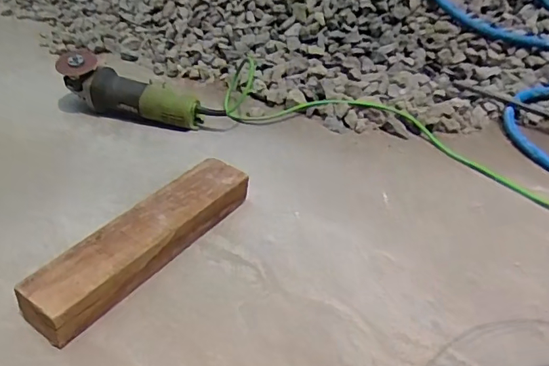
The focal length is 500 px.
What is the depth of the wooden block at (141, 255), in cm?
65.7
